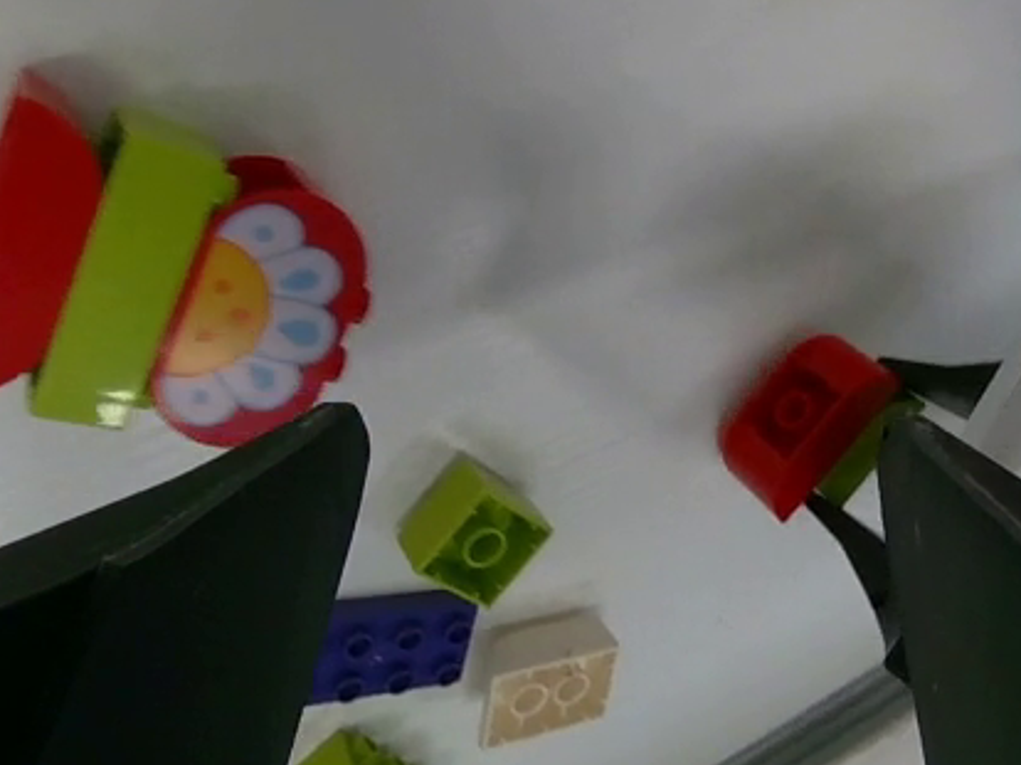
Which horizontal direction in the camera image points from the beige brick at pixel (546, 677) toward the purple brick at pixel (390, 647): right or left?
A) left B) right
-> A) left
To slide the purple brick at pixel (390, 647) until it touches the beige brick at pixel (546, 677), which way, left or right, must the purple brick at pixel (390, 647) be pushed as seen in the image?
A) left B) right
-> B) right
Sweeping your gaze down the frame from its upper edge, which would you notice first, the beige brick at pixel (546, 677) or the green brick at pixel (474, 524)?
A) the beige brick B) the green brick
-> B) the green brick
